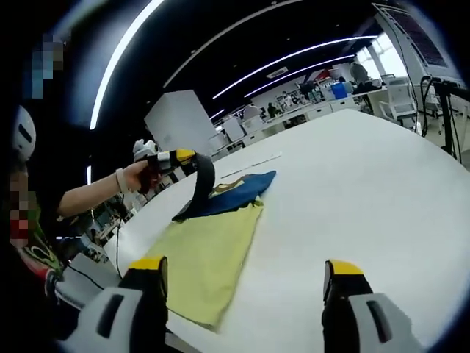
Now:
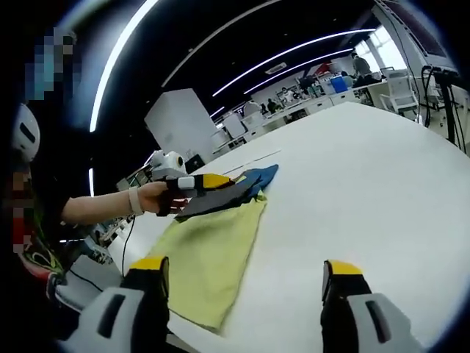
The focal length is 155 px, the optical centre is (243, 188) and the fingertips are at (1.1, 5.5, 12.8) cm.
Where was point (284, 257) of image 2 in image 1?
[279, 259]
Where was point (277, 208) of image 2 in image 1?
[274, 213]
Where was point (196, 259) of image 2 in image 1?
[194, 259]
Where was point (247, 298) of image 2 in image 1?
[243, 298]
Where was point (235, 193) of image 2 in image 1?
[233, 197]
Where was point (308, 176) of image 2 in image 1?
[305, 183]
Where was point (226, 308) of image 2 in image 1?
[223, 307]
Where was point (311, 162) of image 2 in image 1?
[308, 169]
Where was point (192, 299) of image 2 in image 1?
[190, 298]
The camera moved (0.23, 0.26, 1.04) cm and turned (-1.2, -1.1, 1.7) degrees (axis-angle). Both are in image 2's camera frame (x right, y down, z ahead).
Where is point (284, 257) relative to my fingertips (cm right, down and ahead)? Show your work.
Same point in image 1: (279, 259)
Lens distortion: small
Without the rotation = (279, 259) rotated by (1.2, 1.1, -1.7) degrees = (284, 254)
Parallax in y = 254 − 257 = -3 px, too small to triangulate
Estimated depth ≈ 16.2 cm
Right of the camera ≈ 4.7 cm
Down from the camera ≈ 7.9 cm
Offset = (right, down, depth) − fingertips = (4.7, 7.9, 16.2) − (1.1, 5.5, 12.8) = (3.6, 2.4, 3.4) cm
Would closing now pinch that exact spot? no
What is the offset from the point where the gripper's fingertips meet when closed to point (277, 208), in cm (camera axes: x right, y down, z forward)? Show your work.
Same point in image 1: (274, 213)
Lens distortion: small
Without the rotation = (274, 213) rotated by (1.2, 1.1, -1.7) degrees = (278, 209)
Parallax in x = 278 − 277 = 1 px, too small to triangulate
Estimated depth ≈ 25.3 cm
Right of the camera ≈ 5.7 cm
Down from the camera ≈ 3.4 cm
Offset = (right, down, depth) − fingertips = (5.7, 3.4, 25.3) − (1.1, 5.5, 12.8) = (4.6, -2.1, 12.5) cm
Would closing now pinch that exact spot? no
